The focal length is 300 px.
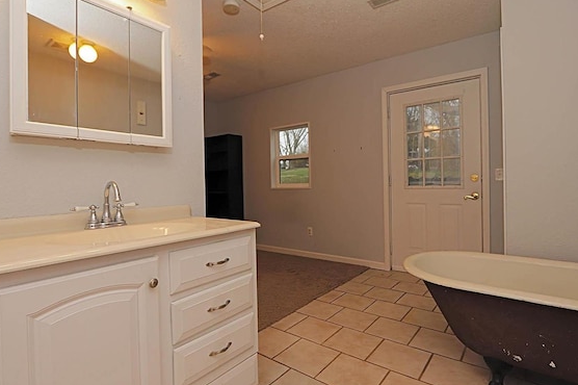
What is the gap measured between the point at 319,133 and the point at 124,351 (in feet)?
11.1

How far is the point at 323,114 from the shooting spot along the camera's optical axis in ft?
12.9

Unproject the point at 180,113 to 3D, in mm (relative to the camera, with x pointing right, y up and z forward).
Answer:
(-608, 443, 1715)

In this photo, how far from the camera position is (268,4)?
231 cm

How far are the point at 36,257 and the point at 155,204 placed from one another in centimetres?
78

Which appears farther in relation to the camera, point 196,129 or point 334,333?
point 334,333

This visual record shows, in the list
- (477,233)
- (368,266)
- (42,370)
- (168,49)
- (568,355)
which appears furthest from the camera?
(368,266)

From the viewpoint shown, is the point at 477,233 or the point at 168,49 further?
the point at 477,233

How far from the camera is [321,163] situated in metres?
4.01

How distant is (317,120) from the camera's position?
400cm

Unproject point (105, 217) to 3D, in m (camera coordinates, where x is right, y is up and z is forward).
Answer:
(-0.81, -0.11, 1.37)

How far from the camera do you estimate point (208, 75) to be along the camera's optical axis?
3.96 metres

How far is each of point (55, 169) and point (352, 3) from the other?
2.23 m

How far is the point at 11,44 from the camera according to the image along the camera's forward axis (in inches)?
45.2

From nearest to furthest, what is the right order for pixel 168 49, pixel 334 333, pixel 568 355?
pixel 568 355 < pixel 168 49 < pixel 334 333

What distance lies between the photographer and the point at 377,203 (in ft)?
11.6

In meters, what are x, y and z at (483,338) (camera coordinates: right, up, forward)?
(0.95, -0.71, 1.45)

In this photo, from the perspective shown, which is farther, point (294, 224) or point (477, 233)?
point (294, 224)

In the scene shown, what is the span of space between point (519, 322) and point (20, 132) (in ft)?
7.20

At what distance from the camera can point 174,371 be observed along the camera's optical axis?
114 cm

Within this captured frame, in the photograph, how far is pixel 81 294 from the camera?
0.92 meters

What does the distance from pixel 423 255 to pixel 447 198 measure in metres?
1.40

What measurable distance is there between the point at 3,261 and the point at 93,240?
280 mm
